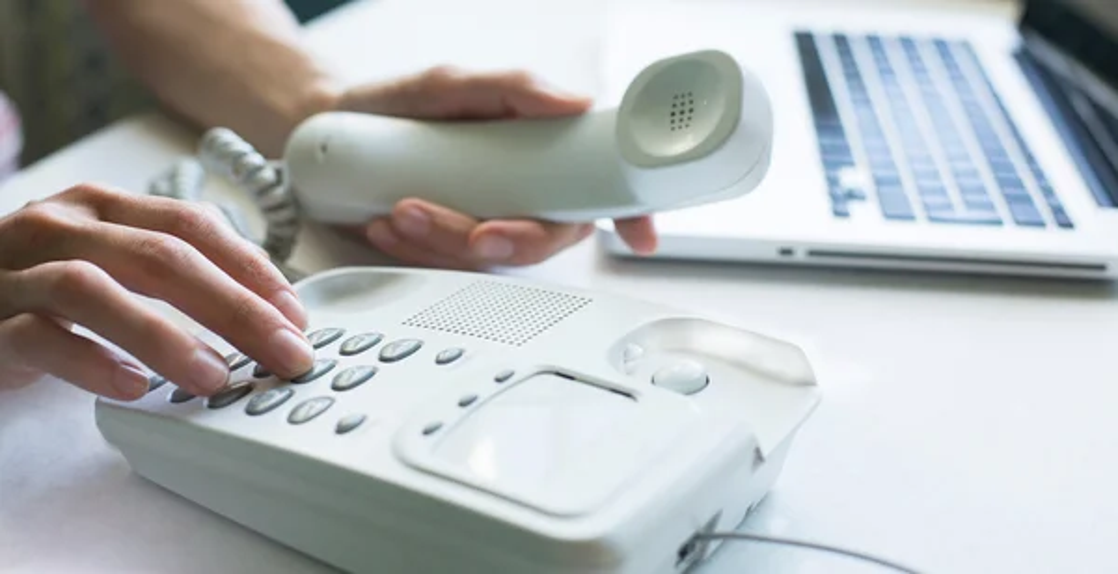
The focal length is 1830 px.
Guess how far the laptop keyboard at pixel [921, 135] is from the lens. Answer in m. Tell me briefly.
The camera is 0.998 metres from the laptop keyboard at pixel [921, 135].

Give the depth of the point at [531, 295] relative to the camera. Answer in m. Tell me briefly.
Depth: 0.790 metres.

Looking at this photo, what's the depth of the point at [1048, 21] in m? Tell me briefly.
I'd say 1.135 metres.

Estimate the camera's range to the point at [45, 312]. Answer in m. Tell me briefly.
Around 0.764 metres.

Work out how far the point at [867, 435] is from the camera's viewpoint. Answer in m. Tell me briefly.
That's 0.798 metres.

